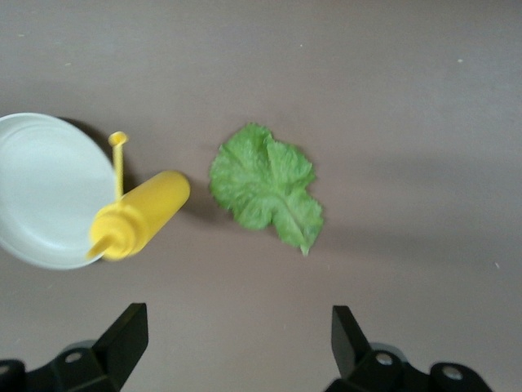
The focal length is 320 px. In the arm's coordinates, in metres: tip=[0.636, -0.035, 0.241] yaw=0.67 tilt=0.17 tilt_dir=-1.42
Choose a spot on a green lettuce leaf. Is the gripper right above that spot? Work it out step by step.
Green lettuce leaf: pixel (262, 175)
Spot straight below the gripper: (267, 199)
Gap right in the picture ≈ -0.006 m
Gap up in the picture ≈ 0.028 m
Picture right, in the arm's axes = (cos(yaw), sin(yaw)) = (cos(0.67), sin(0.67)) = (0.784, 0.621)
Picture up, in the arm's axes = (-sin(yaw), cos(yaw)) = (-0.621, 0.784)
Move = gap right × picture right + gap up × picture up = -0.006 × (0.784, 0.621) + 0.028 × (-0.621, 0.784) = (-0.022, 0.018) m
New position = tip + move = (0.636, -0.035) + (-0.022, 0.018) = (0.614, -0.017) m
Length of the move = √((-0.022)² + 0.018²) = 0.028 m
Lined up (within 0.02 m)? 0.028 ≥ 0.02, so no
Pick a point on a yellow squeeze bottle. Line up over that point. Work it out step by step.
Yellow squeeze bottle: pixel (126, 224)
Spot straight below the gripper: (267, 199)
Gap right in the picture ≈ -0.105 m
Gap up in the picture ≈ 0.016 m, after correcting for the viewing angle (in raw pixels, the point is below the landing spot)
Picture right, in the arm's axes = (cos(yaw), sin(yaw)) = (cos(0.67), sin(0.67)) = (0.784, 0.621)
Picture up, in the arm's axes = (-sin(yaw), cos(yaw)) = (-0.621, 0.784)
Move = gap right × picture right + gap up × picture up = -0.105 × (0.784, 0.621) + 0.016 × (-0.621, 0.784) = (-0.092, -0.053) m
New position = tip + move = (0.636, -0.035) + (-0.092, -0.053) = (0.544, -0.088) m
Length of the move = √((-0.092)² + (-0.053)²) = 0.106 m
Lined up already (within 0.02 m)? 0.106 ≥ 0.02, so no
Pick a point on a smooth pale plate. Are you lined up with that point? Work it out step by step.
Smooth pale plate: pixel (57, 175)
Spot straight below the gripper: (267, 199)
Gap right in the picture ≈ -0.268 m
Gap up in the picture ≈ 0.025 m
Picture right, in the arm's axes = (cos(yaw), sin(yaw)) = (cos(0.67), sin(0.67)) = (0.784, 0.621)
Picture up, in the arm's axes = (-sin(yaw), cos(yaw)) = (-0.621, 0.784)
Move = gap right × picture right + gap up × picture up = -0.268 × (0.784, 0.621) + 0.025 × (-0.621, 0.784) = (-0.226, -0.147) m
New position = tip + move = (0.636, -0.035) + (-0.226, -0.147) = (0.410, -0.182) m
Length of the move = √((-0.226)² + (-0.147)²) = 0.270 m
Lined up (within 0.02 m)? 0.270 ≥ 0.02, so no
